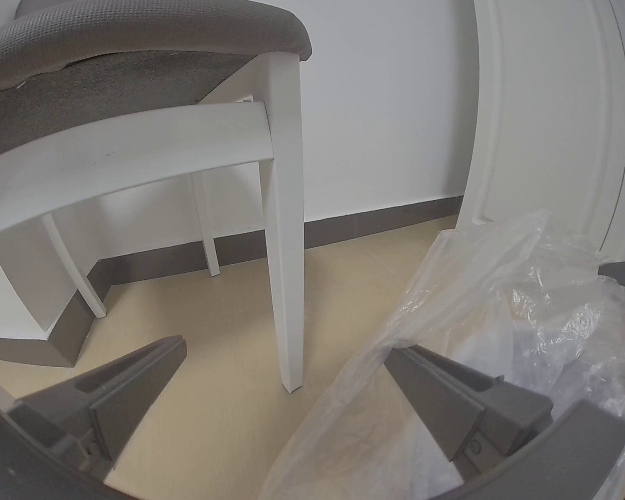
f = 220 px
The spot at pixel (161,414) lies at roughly twenty-five centimetres from the camera.
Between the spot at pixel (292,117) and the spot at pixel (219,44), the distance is seven centimetres.
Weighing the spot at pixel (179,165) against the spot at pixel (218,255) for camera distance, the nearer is the spot at pixel (179,165).
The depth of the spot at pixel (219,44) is seven centimetres.
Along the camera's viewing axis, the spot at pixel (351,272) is sixty centimetres out.
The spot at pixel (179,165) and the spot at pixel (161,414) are thirty-nine centimetres apart.
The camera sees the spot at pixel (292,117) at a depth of thirteen centimetres.
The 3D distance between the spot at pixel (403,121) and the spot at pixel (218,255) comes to seventy-one centimetres.
